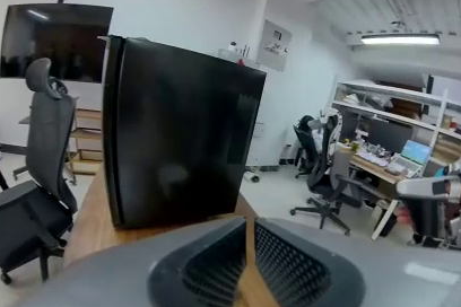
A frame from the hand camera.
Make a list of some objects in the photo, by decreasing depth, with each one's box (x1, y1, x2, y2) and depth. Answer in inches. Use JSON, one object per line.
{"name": "black monitor", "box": [340, 112, 359, 141], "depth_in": 124.8}
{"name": "black office chair", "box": [294, 124, 319, 178], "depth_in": 95.9}
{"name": "black monitor", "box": [367, 120, 414, 154], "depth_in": 76.4}
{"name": "wooden desk", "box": [350, 155, 405, 240], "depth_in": 72.2}
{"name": "black office chair", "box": [290, 117, 375, 235], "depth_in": 61.9}
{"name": "black monitor", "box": [103, 36, 266, 228], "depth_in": 14.5}

